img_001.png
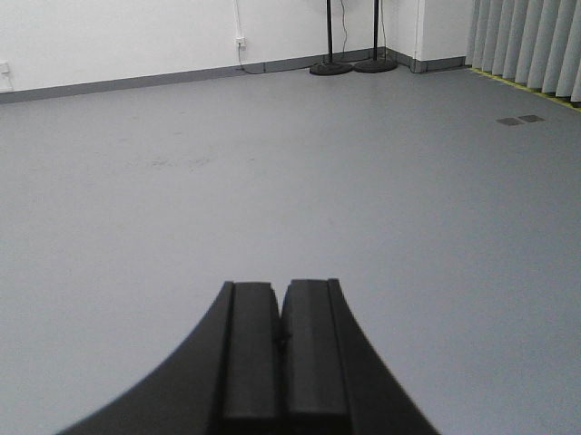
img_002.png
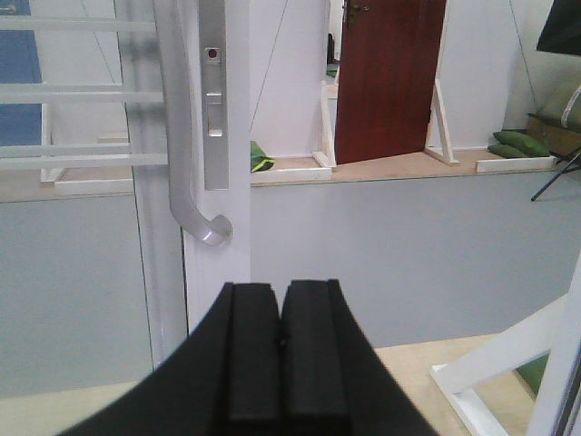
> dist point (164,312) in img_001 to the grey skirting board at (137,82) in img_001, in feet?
I get 10.2 ft.
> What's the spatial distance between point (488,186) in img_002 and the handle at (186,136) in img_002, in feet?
I get 9.1 ft.
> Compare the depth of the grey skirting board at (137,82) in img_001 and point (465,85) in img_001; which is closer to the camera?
Point (465,85) in img_001 is the nearer one.
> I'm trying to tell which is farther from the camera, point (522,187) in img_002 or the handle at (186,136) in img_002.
point (522,187) in img_002
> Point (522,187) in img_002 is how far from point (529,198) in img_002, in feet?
Roughly 0.6 ft in a straight line.
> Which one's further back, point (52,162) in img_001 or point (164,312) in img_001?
point (52,162) in img_001
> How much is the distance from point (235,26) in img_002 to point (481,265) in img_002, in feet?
I'd say 6.0 ft.
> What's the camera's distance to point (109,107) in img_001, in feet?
Its depth is about 11.5 ft.
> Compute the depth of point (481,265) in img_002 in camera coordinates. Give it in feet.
6.4 ft from the camera.
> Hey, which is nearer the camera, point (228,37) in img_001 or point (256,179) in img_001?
The nearer one is point (256,179) in img_001.
